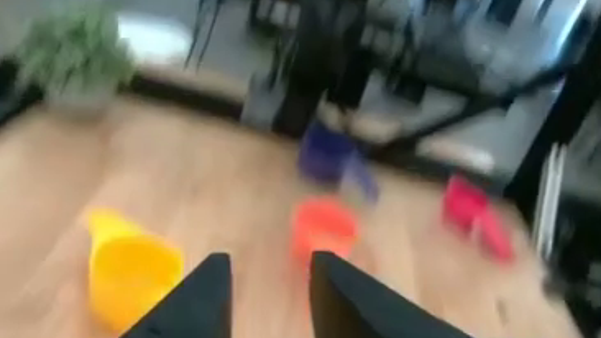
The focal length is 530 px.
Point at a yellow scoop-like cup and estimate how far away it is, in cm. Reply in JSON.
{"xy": [133, 263], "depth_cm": 49.4}
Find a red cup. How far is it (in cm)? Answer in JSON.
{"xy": [324, 222], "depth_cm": 61.0}
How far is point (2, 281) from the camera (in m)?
0.466
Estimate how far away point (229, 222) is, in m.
0.616
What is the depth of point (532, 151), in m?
0.779
